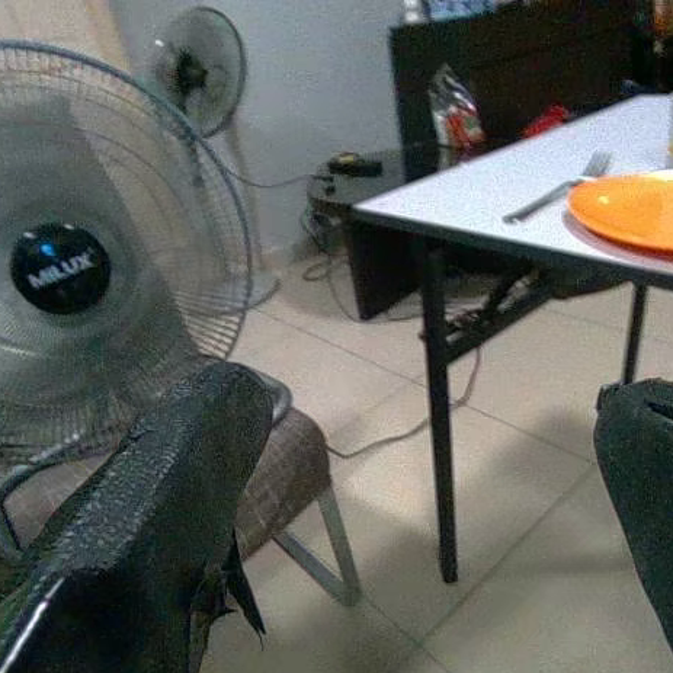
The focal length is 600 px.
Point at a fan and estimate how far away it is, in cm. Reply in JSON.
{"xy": [57, 262], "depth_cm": 61.5}
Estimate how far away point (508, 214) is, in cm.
62.6
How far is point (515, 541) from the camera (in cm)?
108.8
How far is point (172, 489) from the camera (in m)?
0.067
